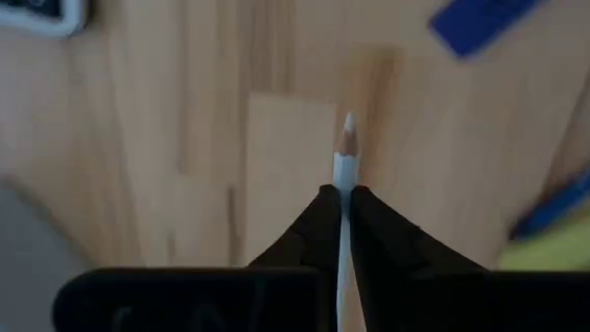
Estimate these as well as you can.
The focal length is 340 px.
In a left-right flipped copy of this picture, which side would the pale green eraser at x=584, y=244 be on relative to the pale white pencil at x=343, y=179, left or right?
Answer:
left
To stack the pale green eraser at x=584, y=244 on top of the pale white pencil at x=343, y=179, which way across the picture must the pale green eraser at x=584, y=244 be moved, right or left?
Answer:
left
